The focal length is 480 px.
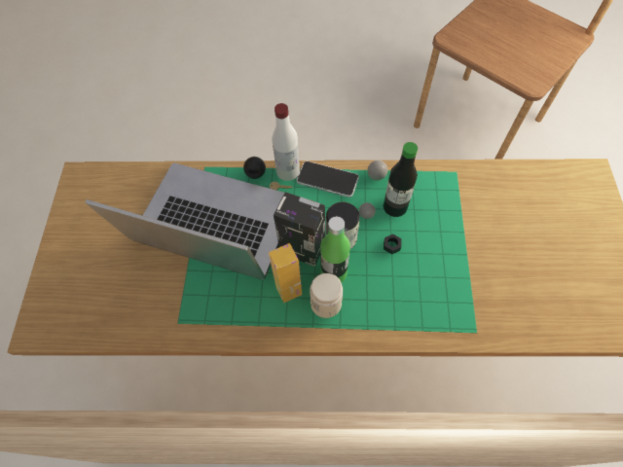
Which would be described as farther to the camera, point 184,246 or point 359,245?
point 359,245

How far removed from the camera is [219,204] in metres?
1.183

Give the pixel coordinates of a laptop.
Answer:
[207,214]

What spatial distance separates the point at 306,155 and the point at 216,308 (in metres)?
1.127

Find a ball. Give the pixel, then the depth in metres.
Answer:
[254,167], 1.185 metres

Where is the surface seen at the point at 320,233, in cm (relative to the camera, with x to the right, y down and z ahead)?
(2.0, 0.1, 103.8)

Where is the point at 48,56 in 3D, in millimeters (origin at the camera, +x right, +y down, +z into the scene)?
(-1299, -872, 2374)

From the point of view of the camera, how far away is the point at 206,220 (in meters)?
1.163

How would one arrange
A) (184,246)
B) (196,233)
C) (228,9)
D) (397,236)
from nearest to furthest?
(196,233) → (184,246) → (397,236) → (228,9)

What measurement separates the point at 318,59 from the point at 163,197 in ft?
4.644

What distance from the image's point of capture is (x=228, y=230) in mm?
1148

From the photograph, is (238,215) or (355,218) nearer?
(355,218)

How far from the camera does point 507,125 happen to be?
2116 millimetres

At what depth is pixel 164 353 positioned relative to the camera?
40.74 inches

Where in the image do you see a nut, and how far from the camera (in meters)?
[393,239], 1.130 meters

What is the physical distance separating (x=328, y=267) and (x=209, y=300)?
28.4 centimetres

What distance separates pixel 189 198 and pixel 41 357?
37.43 inches

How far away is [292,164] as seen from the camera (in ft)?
3.853

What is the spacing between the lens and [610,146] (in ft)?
6.726

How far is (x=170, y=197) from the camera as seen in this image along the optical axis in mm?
1194
